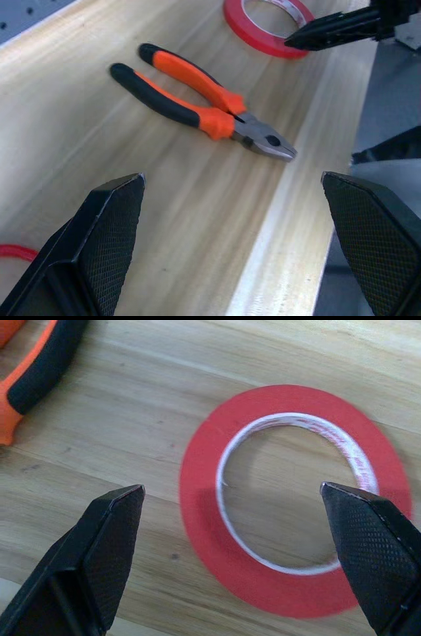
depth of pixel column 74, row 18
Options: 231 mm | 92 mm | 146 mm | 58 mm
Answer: 231 mm
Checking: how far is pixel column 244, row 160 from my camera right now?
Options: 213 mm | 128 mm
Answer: 213 mm
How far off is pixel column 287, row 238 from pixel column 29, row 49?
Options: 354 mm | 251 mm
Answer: 251 mm
